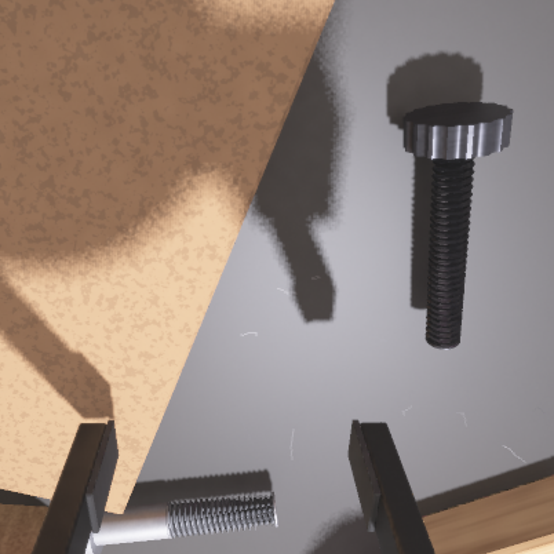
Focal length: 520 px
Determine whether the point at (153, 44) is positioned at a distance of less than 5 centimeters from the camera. No
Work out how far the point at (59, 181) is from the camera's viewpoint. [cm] 8.7 centimeters
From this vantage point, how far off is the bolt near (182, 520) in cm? 14.9 centimeters
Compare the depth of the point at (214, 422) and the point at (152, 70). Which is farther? The point at (214, 422)
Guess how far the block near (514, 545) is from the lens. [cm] 15.5 centimeters
